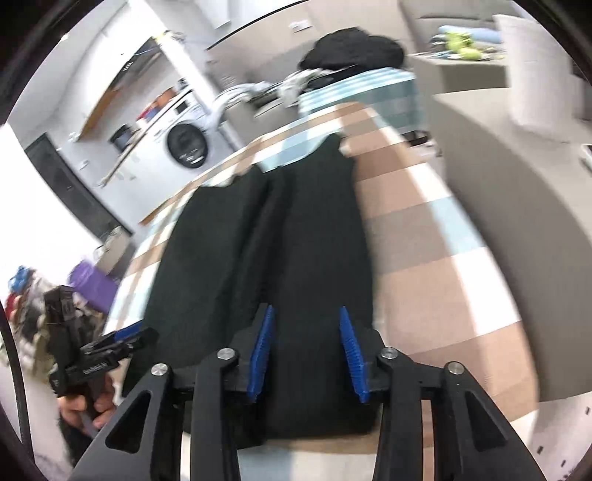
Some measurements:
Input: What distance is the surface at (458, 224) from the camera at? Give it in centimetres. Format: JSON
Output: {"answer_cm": 16}
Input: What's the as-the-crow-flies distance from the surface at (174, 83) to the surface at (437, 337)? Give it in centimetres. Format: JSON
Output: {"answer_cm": 255}
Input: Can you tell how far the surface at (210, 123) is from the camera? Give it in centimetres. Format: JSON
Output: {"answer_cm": 151}
